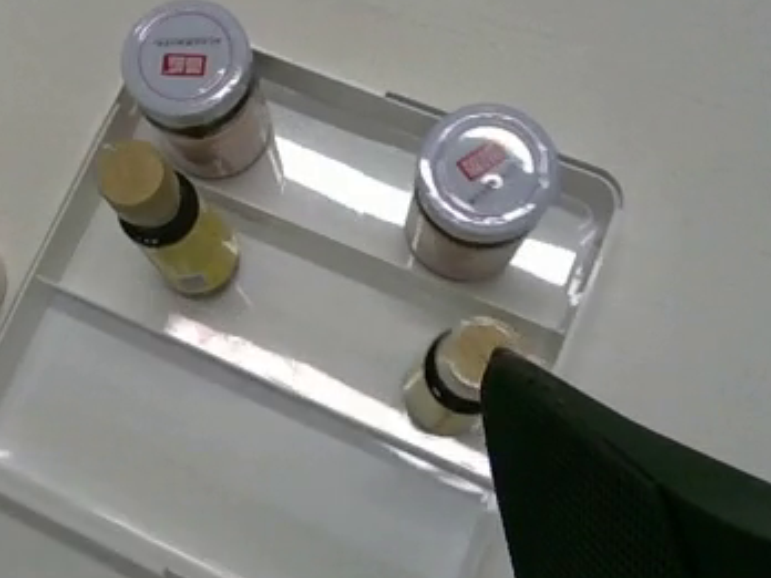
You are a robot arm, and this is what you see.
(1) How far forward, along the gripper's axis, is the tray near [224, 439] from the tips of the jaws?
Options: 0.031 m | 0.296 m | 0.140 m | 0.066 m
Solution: 0.140 m
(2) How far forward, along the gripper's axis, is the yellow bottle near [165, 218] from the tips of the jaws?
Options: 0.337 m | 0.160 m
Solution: 0.160 m
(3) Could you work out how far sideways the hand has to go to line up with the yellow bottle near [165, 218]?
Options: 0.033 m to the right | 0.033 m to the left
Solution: 0.033 m to the left
